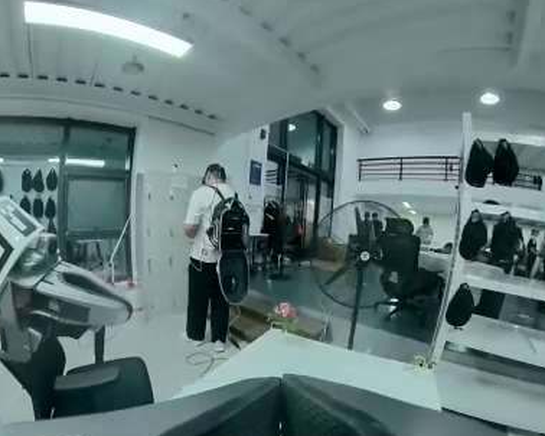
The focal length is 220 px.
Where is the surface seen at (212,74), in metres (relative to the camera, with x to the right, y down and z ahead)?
(-0.650, -1.585, 2.253)

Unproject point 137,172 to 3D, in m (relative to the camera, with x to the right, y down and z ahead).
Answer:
(-1.629, -0.606, 2.500)

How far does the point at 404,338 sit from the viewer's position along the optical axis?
5.281 feet

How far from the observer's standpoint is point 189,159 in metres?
3.07

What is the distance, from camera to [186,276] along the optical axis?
8.798 feet

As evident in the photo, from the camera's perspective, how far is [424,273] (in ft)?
6.47

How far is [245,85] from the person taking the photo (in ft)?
8.16

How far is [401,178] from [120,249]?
21.858 feet

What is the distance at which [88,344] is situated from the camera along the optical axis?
1528 millimetres

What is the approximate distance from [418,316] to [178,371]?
8.160 ft

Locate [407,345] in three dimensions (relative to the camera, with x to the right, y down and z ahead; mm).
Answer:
(1273, 1142, 1583)

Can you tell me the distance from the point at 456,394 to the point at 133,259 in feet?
12.31

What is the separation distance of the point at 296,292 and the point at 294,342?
92.30 inches

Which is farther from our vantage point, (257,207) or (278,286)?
(257,207)

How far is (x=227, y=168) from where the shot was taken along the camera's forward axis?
353.3cm

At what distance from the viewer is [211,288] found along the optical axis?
1.87 metres

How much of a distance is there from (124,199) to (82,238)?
2.405 ft

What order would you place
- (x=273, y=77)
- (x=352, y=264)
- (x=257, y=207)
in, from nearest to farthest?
(x=352, y=264) → (x=273, y=77) → (x=257, y=207)

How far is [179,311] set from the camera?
100.57 inches

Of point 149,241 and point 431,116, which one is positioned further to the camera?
point 431,116

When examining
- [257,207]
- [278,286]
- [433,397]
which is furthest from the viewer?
[257,207]

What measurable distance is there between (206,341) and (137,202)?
1792 millimetres

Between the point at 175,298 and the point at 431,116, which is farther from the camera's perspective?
the point at 431,116
